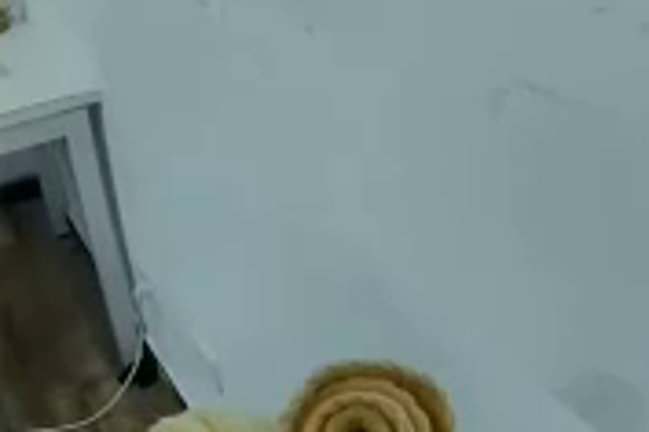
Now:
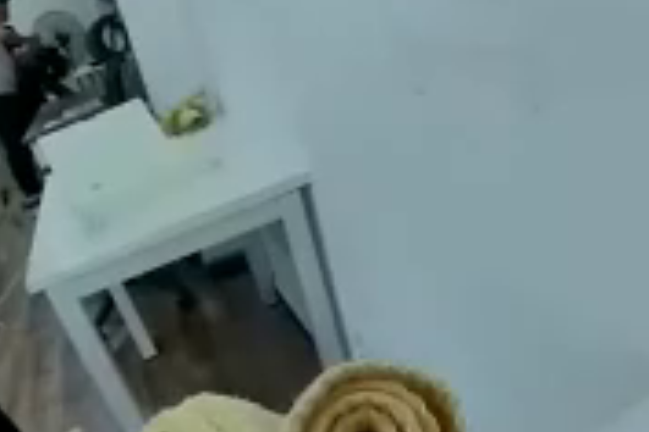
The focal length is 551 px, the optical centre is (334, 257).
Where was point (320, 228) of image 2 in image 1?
[108, 150]
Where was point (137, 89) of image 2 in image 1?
out of view
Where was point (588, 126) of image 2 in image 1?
[356, 48]
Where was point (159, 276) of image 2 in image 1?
out of view
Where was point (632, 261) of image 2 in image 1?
[388, 197]
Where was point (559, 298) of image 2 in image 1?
[319, 234]
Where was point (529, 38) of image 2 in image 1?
out of view
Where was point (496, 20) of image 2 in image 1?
out of view
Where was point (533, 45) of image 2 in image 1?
out of view
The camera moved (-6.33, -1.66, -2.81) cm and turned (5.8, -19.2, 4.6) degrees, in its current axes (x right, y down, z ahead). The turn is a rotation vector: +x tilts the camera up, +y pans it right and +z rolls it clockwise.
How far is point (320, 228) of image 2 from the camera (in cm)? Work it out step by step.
In image 1: (108, 150)
Lens distortion: too large to triangulate
Depth: about 120.3 cm
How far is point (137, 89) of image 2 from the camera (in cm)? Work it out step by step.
In image 1: out of view, so can't triangulate
Depth: about 206.8 cm
